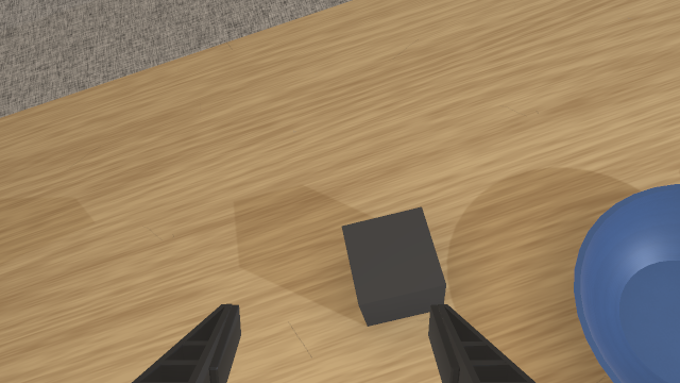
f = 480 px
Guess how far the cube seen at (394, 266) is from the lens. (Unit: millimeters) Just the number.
243

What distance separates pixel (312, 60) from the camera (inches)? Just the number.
15.0

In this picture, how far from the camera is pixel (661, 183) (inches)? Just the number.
11.4

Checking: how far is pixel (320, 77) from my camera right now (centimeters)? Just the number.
37.0

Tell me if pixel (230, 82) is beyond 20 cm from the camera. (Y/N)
Y.

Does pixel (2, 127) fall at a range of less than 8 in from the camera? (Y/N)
N.

